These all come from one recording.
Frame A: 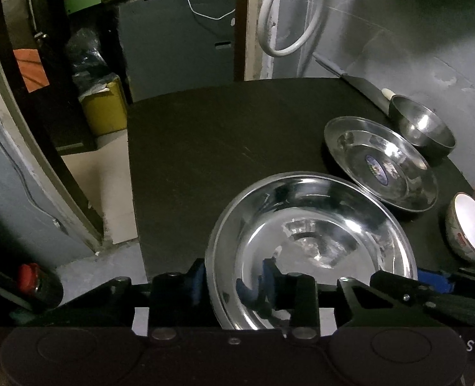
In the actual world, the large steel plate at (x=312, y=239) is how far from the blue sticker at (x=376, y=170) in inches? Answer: 5.3 inches
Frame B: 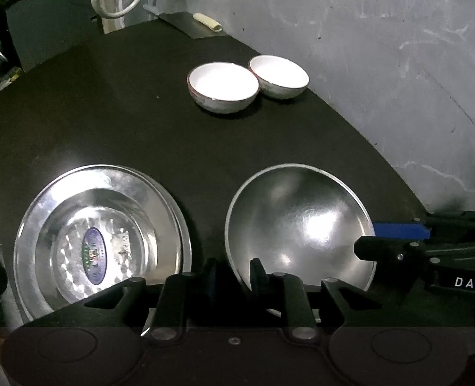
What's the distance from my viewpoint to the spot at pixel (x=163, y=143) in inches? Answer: 9.8 inches
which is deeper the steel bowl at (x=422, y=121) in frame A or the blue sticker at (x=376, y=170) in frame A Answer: The steel bowl
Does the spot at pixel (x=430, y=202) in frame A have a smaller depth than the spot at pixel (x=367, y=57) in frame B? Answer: Yes
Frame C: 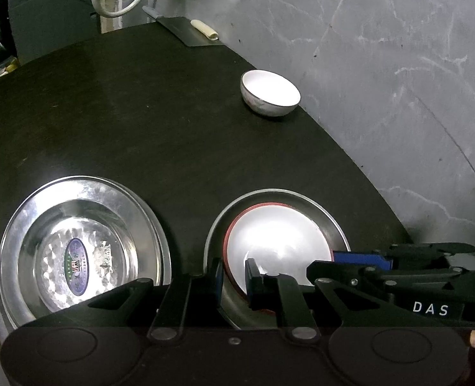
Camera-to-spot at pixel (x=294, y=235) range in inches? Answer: 7.4 inches
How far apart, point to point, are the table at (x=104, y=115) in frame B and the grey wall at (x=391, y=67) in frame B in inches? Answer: 14.7 inches
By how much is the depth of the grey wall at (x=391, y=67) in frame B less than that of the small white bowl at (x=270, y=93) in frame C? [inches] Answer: 4.1 inches
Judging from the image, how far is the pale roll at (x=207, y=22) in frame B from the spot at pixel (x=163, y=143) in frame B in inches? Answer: 13.6 inches
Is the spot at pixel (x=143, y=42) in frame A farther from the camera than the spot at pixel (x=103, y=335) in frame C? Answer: Yes
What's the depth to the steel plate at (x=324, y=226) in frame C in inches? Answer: 7.6 inches
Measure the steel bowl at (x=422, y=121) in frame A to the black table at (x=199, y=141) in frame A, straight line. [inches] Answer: 13.7 inches
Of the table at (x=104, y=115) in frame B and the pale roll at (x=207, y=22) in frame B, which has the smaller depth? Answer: The table
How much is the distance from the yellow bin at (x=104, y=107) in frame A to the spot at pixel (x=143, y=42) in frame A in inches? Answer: 27.1 inches
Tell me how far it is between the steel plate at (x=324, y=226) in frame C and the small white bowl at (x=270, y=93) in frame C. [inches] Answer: 8.8 inches
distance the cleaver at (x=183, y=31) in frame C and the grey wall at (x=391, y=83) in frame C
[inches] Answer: 16.3 inches
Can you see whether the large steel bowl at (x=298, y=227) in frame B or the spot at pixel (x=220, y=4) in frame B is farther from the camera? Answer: The spot at pixel (x=220, y=4) in frame B
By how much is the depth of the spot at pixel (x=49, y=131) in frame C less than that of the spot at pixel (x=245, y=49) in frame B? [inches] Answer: 6.3 inches
